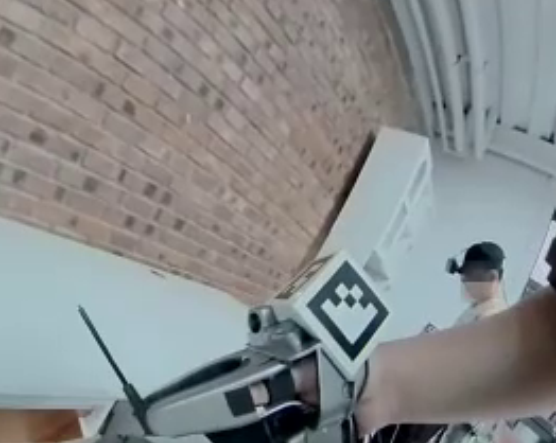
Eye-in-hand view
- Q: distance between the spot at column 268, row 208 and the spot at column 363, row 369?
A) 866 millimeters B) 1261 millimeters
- B
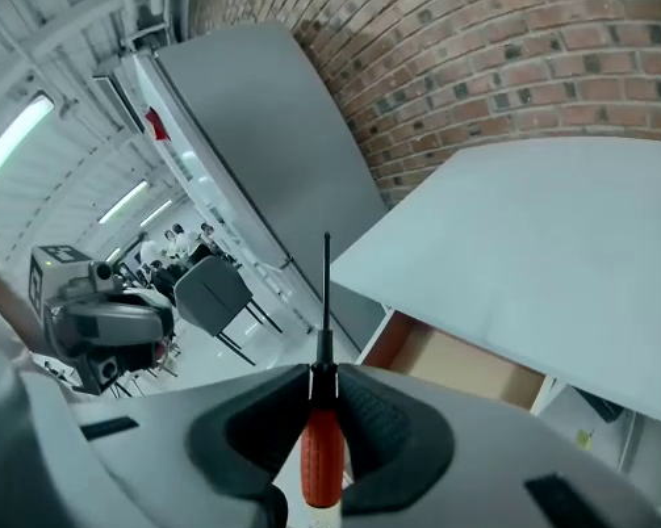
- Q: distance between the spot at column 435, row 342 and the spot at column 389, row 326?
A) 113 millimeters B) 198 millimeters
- A
